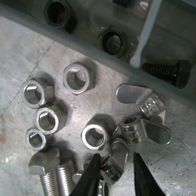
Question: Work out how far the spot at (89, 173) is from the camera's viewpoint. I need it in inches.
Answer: 2.8 inches

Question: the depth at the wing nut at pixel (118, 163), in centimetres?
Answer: 9.4 centimetres

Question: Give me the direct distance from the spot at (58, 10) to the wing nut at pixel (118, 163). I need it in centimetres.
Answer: 12.6 centimetres

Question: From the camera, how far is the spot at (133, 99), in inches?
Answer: 3.3 inches

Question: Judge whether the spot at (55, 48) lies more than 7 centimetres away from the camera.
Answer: Yes

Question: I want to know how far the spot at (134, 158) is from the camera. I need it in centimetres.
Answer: 8.5 centimetres

